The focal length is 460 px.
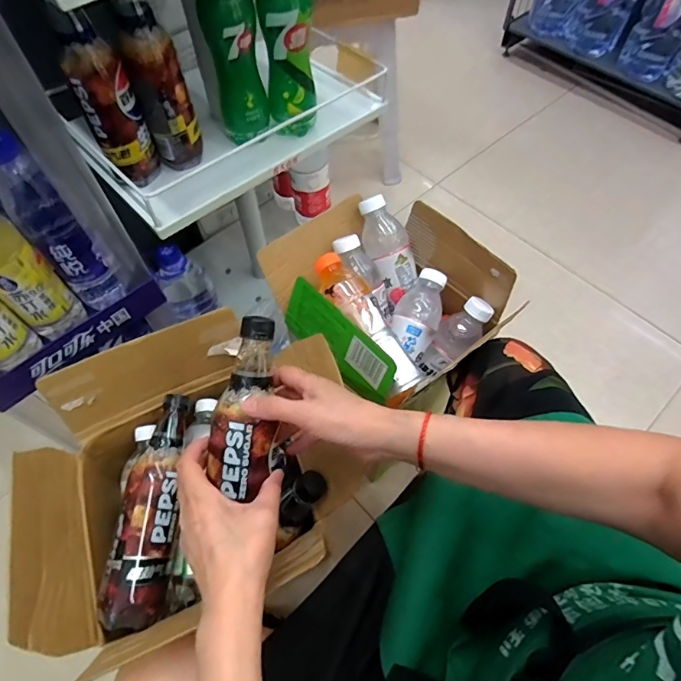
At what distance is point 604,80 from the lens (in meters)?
1.64

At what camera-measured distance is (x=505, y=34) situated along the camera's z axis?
1.80m

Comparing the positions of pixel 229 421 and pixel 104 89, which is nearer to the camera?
pixel 229 421

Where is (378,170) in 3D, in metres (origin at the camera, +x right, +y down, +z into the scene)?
(0.115, -0.516, 1.380)

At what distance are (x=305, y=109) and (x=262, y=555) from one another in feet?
1.90

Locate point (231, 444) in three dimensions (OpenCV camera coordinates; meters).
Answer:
(-0.094, 0.090, 0.394)

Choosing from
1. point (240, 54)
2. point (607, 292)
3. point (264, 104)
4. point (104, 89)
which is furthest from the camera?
point (607, 292)

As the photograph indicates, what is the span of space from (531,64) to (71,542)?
2.15 metres

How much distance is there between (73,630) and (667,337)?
127.2cm

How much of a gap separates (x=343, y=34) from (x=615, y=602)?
1109 mm

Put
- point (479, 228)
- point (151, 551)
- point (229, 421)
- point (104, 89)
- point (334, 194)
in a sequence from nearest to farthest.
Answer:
1. point (229, 421)
2. point (151, 551)
3. point (104, 89)
4. point (479, 228)
5. point (334, 194)

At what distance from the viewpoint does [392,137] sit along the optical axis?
1.25m

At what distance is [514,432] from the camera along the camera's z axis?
345 mm

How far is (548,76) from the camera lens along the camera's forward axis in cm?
177.1

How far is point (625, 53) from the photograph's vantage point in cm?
160.8

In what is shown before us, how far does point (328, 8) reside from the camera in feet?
3.10

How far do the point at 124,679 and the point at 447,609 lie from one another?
0.30 meters

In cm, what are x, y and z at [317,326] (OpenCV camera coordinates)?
(-3.0, -1.9, 61.2)

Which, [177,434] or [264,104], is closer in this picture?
[177,434]

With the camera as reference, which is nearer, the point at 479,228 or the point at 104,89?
the point at 104,89

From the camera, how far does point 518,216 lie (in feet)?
4.42

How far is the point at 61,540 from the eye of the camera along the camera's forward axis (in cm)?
44.8

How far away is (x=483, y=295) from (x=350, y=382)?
240 millimetres
